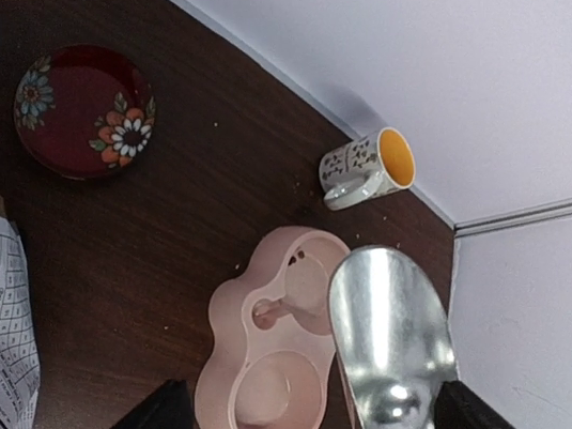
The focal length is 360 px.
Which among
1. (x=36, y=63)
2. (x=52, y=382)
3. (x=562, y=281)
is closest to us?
(x=52, y=382)

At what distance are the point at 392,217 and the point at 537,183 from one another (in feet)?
1.069

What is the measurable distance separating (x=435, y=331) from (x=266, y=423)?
0.326 metres

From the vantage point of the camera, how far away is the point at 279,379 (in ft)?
1.371

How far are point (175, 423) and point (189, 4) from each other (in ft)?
1.761

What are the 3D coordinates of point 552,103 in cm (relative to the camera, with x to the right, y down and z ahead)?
(41.6, -17.8, 44.0)

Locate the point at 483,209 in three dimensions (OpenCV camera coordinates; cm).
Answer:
(45.5, -1.3, 74.5)

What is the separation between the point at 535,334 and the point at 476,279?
0.203m

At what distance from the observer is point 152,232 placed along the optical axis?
368mm

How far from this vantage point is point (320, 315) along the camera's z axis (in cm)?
46.9

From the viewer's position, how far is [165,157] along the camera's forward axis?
0.394 meters

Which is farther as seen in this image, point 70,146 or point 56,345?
point 70,146

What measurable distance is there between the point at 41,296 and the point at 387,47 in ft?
1.712

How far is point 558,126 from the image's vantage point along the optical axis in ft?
1.550

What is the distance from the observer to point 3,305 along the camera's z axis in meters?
0.167

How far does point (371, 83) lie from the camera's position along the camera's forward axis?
1.749 feet

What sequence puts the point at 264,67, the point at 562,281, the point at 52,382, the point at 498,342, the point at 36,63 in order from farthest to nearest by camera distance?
the point at 498,342, the point at 562,281, the point at 264,67, the point at 36,63, the point at 52,382

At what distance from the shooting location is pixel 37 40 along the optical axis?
12.25 inches

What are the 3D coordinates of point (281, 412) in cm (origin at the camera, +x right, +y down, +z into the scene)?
(-0.9, 25.0, 41.0)

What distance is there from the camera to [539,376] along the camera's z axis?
0.538 m

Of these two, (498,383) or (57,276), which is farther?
(498,383)

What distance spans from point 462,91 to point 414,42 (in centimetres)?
11.6

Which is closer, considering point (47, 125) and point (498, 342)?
point (47, 125)
